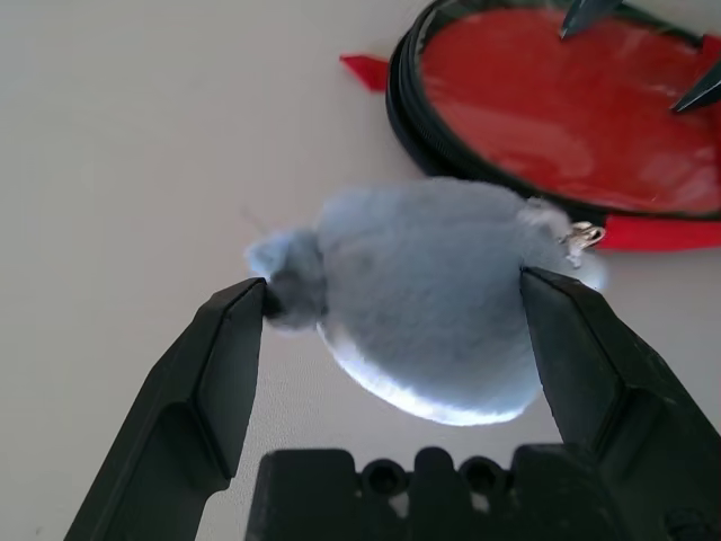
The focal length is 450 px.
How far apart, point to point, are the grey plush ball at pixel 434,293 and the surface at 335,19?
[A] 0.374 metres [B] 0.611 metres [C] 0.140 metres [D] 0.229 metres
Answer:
D
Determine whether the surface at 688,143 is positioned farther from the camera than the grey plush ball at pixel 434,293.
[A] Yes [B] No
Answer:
A
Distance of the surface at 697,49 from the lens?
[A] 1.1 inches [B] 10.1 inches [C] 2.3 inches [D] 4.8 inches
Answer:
B
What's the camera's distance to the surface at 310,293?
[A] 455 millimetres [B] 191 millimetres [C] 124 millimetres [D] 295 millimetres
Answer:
C
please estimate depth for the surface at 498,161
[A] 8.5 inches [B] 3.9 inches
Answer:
A
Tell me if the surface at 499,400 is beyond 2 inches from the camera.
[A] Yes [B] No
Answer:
A
